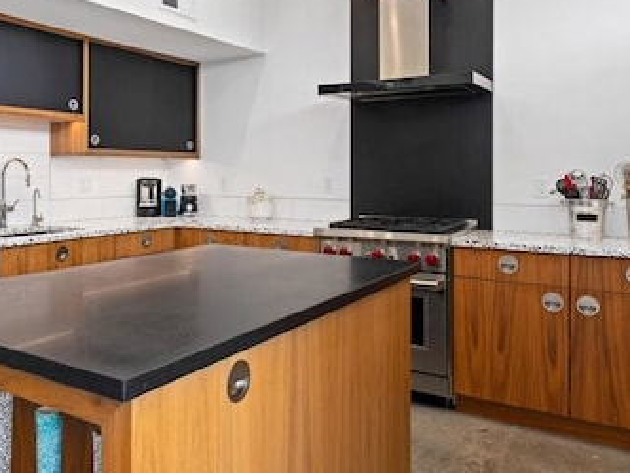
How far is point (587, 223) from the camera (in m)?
3.11
